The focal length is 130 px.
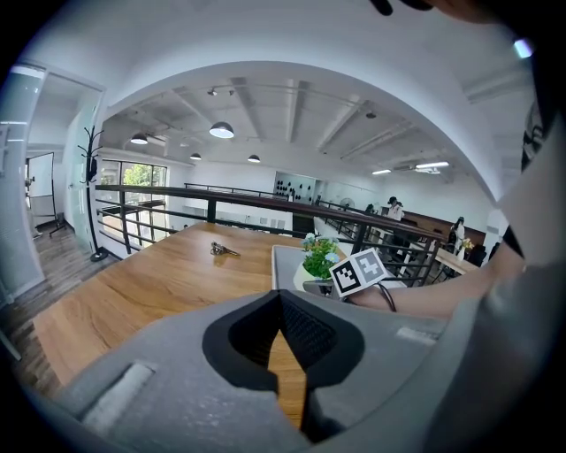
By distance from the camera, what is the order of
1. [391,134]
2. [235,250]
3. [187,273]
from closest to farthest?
[187,273], [235,250], [391,134]

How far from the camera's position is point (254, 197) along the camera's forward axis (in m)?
1.041

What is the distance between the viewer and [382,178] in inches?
245.11

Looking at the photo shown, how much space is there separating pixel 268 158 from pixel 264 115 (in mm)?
2590

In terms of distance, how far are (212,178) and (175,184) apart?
6.974 feet

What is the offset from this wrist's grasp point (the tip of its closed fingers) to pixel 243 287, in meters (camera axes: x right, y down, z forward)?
(-0.128, 0.152, 0.288)

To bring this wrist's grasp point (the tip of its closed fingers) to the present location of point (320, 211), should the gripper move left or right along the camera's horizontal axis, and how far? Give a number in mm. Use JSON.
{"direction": "right", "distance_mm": 308}

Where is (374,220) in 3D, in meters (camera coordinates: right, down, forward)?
(0.831, -0.025, 1.039)

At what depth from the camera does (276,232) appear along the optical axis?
1.104 metres

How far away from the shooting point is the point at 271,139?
6075 mm

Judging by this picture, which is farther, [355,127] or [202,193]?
[355,127]

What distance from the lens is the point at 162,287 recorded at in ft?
0.980

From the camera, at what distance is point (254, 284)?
1.380ft

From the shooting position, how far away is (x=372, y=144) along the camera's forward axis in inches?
153.69

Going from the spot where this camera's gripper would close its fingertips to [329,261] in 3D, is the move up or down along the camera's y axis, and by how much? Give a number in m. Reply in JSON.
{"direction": "down", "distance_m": 0.054}

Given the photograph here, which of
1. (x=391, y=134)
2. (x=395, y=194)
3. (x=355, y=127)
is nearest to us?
(x=391, y=134)

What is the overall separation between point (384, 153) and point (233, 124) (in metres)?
6.301

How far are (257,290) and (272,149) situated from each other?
23.605 feet

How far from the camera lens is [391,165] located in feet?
15.627

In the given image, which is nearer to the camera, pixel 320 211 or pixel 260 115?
pixel 320 211

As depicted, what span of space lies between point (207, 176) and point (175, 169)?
185.7 centimetres

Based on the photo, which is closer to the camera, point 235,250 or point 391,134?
point 235,250

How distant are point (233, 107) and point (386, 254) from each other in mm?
5853

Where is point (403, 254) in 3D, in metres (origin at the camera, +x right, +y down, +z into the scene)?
(2.279, 0.572, 1.922)

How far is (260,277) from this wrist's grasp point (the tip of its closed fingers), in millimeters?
389

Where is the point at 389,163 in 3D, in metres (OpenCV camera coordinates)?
(5.004, -2.782, 4.818)

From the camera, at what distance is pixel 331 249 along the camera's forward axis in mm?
375
